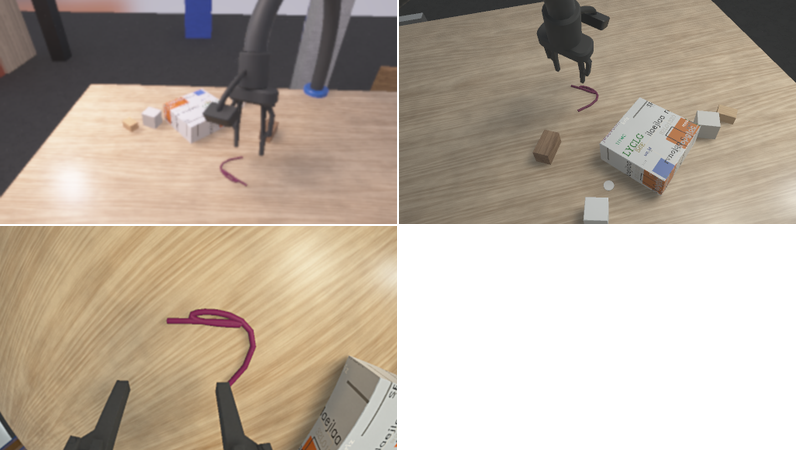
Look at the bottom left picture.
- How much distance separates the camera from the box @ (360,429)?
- around 13.0 cm
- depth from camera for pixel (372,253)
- around 14.4 cm
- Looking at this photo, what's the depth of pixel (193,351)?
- around 20.7 cm
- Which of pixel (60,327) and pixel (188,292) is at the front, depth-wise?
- pixel (188,292)
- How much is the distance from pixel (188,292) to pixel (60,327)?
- around 19.7 cm
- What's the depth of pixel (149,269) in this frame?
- around 19.3 cm
